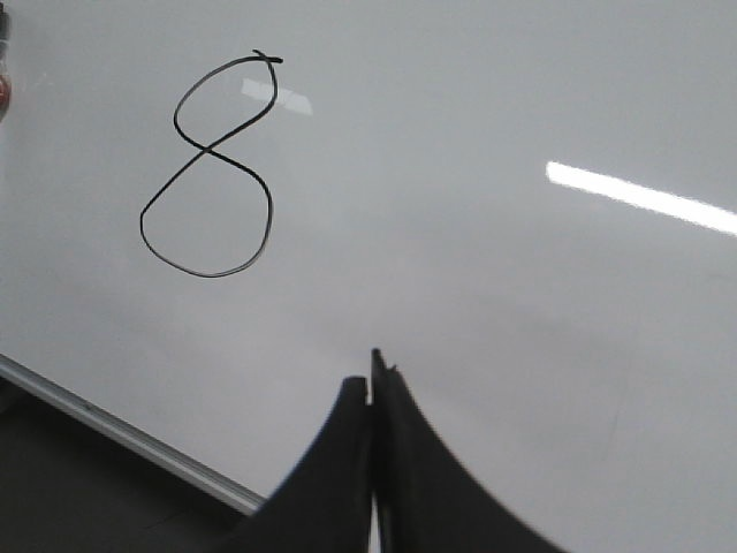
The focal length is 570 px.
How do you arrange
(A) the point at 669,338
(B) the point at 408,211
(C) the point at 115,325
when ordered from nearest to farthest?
(A) the point at 669,338 → (B) the point at 408,211 → (C) the point at 115,325

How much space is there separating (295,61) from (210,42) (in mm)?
68

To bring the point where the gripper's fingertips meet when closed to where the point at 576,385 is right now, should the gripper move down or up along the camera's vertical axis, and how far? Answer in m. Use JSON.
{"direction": "down", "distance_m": 0.038}

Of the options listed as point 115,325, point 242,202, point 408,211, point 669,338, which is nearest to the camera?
point 669,338

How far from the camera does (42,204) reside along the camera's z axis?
46.2 cm

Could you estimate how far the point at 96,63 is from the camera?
431 millimetres

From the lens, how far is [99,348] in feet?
1.50

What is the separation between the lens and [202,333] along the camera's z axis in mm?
417

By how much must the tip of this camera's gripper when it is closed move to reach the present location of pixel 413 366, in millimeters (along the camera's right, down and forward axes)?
(28, 34, 243)

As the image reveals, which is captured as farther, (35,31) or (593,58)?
(35,31)

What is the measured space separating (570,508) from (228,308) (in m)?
0.25

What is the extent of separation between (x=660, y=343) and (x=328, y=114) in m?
0.24

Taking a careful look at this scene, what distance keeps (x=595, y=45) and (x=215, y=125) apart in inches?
9.74

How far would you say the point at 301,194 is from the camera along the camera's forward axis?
0.38 m

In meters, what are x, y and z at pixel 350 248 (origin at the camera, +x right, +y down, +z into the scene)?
(-0.009, -0.010, 0.370)

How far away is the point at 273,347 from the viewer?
395 mm

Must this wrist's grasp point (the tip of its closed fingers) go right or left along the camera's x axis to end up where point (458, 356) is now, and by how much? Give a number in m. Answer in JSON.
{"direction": "right", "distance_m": 0.055}

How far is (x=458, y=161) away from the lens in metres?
0.34

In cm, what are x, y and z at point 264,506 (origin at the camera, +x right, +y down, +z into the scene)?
(-1.3, 3.0, 7.1)

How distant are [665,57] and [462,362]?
20.1 centimetres

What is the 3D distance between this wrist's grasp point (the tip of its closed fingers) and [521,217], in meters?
0.24

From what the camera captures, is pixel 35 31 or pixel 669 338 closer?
pixel 669 338

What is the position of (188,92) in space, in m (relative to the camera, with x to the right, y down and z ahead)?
(-0.125, -0.121, 0.405)

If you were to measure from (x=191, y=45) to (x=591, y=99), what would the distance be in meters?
0.27

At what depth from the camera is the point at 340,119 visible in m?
0.37

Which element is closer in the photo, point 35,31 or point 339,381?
point 339,381

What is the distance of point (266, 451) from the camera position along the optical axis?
0.41 meters
